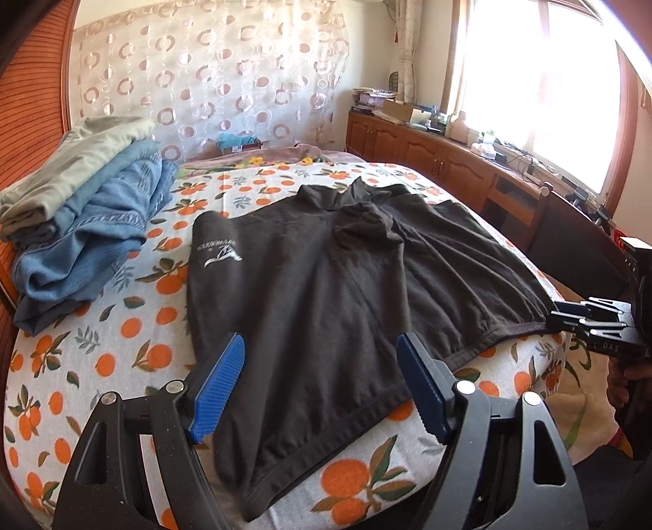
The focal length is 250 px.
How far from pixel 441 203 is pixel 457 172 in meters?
1.209

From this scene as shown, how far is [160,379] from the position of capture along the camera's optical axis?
135mm

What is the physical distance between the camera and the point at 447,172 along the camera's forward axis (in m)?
1.326

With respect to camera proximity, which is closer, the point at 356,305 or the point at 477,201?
the point at 356,305

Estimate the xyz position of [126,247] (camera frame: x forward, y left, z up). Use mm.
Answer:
(160, 158, 22)

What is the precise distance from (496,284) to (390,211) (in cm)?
15.9

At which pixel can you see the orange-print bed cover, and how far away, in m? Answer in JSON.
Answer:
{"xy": [122, 347], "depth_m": 0.144}

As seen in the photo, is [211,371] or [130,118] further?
[130,118]

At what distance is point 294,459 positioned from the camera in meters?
0.105

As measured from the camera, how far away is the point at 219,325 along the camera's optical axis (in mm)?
160

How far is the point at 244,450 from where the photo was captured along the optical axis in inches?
3.74

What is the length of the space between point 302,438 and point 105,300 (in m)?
0.210

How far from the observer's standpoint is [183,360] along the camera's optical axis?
14.9 centimetres

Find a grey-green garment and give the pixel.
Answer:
(75,162)

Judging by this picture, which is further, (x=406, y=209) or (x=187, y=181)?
(x=187, y=181)

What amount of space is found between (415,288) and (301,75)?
84.64 inches

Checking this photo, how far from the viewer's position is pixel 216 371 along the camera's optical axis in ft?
0.268

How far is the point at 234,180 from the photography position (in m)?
0.366

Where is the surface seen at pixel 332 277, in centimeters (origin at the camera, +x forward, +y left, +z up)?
(20.4, -1.0, -0.3)
